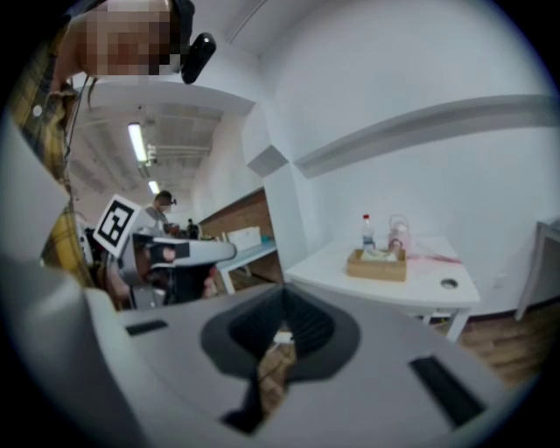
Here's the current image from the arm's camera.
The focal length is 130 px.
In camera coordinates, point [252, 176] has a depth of 150.9 centimeters.
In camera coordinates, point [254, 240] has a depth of 149.8 centimeters.
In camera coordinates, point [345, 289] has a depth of 41.8 centimeters.
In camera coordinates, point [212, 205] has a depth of 288.0 centimeters.
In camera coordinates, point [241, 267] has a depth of 252.3 centimeters.
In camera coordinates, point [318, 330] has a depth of 6.5 centimeters.
